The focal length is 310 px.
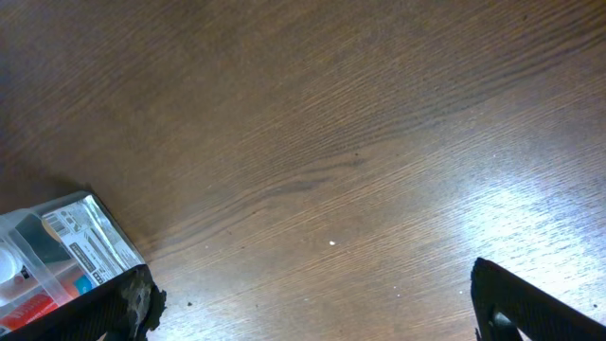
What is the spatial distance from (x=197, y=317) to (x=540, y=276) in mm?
356

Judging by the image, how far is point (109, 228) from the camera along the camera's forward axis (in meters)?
0.320

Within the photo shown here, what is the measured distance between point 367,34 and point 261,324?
0.313m

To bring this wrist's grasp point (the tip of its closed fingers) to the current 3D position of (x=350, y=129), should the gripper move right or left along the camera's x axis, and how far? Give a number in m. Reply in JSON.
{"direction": "right", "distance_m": 0.045}

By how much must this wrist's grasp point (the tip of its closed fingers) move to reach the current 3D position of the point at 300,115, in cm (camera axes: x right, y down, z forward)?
(0.1, -8.3, 17.8)

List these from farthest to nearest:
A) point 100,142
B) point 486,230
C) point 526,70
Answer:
point 100,142 → point 486,230 → point 526,70

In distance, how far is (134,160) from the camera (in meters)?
0.308

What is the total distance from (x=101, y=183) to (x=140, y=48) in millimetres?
146

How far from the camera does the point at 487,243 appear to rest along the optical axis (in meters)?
0.281

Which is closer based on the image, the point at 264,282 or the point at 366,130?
the point at 366,130

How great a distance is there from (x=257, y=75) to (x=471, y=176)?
0.207 m

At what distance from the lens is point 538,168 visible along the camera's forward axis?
258 mm

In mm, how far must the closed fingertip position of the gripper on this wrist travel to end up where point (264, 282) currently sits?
249

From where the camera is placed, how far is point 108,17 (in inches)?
10.77

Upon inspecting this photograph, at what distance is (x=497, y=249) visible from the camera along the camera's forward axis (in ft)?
0.923

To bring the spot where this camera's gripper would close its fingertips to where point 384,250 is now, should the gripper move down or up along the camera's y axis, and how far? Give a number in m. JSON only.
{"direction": "down", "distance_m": 0.044}

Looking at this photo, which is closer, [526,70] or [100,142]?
[526,70]

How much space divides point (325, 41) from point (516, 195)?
0.212m

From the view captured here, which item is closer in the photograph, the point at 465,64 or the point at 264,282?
the point at 465,64

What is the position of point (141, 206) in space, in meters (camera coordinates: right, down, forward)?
(-0.167, 0.039, 0.322)

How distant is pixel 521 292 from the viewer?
0.072m

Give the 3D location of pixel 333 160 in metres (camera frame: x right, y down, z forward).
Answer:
(0.030, -0.008, 0.280)

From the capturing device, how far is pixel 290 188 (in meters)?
0.293

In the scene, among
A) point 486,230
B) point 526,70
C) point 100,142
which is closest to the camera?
point 526,70

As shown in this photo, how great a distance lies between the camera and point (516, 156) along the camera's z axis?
0.845 ft

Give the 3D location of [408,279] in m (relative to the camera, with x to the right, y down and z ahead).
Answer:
(0.107, 0.109, 0.302)

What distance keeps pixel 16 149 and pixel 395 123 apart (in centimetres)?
39.0
